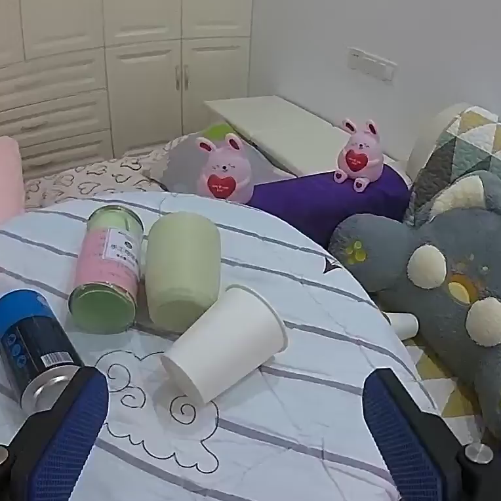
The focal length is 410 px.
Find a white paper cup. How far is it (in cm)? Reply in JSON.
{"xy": [239, 333], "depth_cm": 31.0}
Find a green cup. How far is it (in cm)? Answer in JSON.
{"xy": [183, 247], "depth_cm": 37.9}
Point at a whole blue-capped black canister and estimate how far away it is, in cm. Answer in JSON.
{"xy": [38, 357], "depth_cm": 27.5}
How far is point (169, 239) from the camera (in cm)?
38.7
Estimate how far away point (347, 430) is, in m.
0.30
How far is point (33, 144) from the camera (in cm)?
178.7
